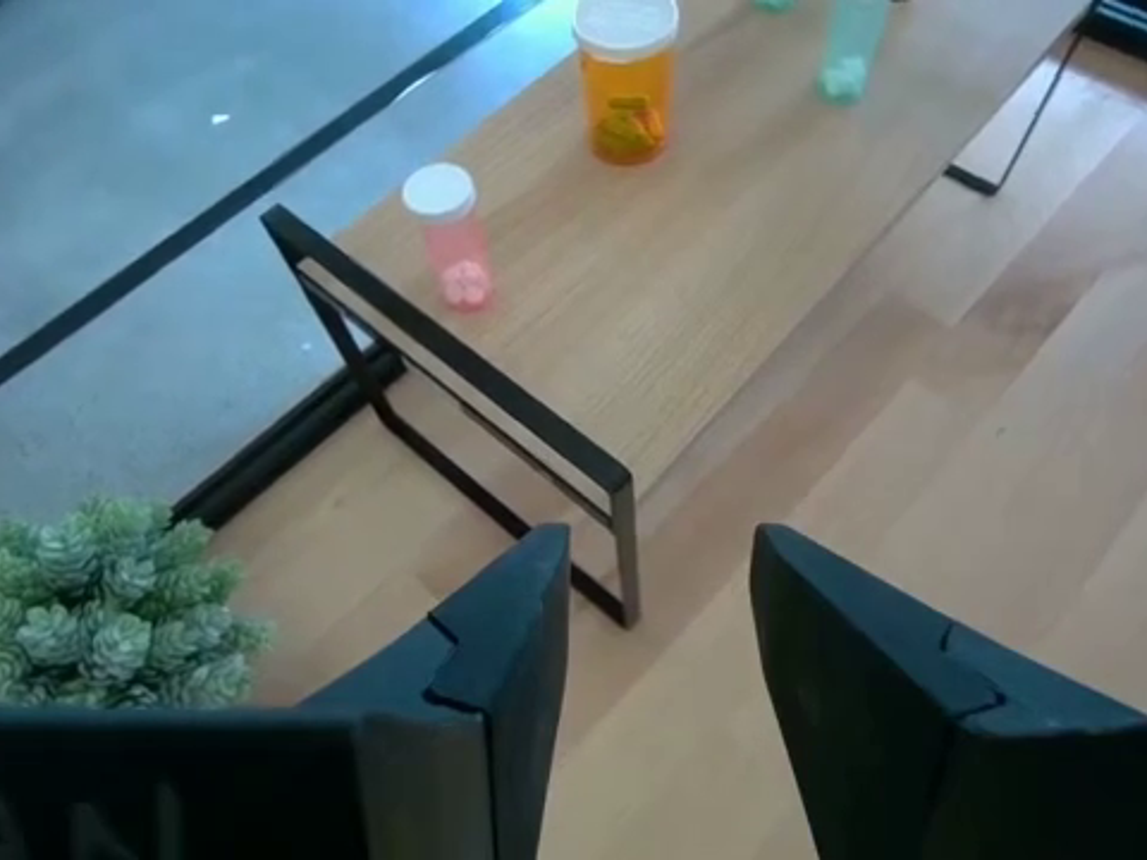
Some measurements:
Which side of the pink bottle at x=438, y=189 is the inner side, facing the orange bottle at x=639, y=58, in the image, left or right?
right
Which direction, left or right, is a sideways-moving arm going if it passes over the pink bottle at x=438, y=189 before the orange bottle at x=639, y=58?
right
